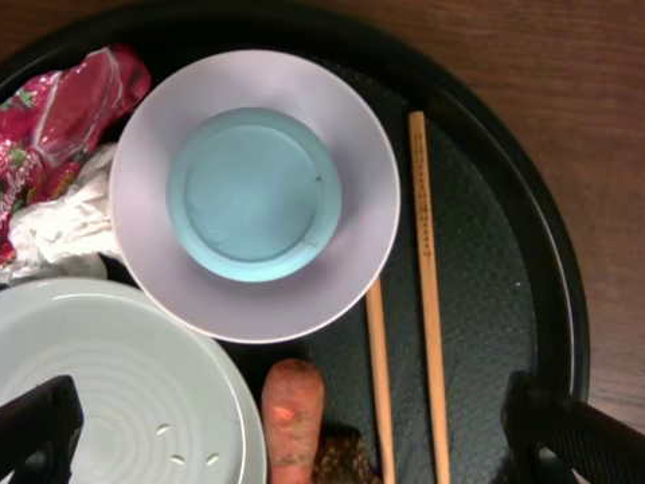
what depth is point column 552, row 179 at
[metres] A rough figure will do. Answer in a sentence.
Along the camera's viewing axis, point column 552, row 179 is 0.24 m out.

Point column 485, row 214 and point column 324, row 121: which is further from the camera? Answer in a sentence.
Of point column 485, row 214 and point column 324, row 121, the one with the larger depth is point column 485, row 214.

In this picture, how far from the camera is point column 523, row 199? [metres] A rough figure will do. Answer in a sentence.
The z-distance from the camera to point column 523, row 199 is 0.22 m.

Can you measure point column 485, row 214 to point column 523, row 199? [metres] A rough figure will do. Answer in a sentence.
Measured point to point, point column 485, row 214 and point column 523, row 199 are 0.02 m apart.

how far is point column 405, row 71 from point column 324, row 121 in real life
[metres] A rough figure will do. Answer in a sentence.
Point column 324, row 121 and point column 405, row 71 are 0.06 m apart.

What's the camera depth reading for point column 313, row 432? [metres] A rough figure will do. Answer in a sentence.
From the lens, point column 313, row 432 is about 0.22 m away.

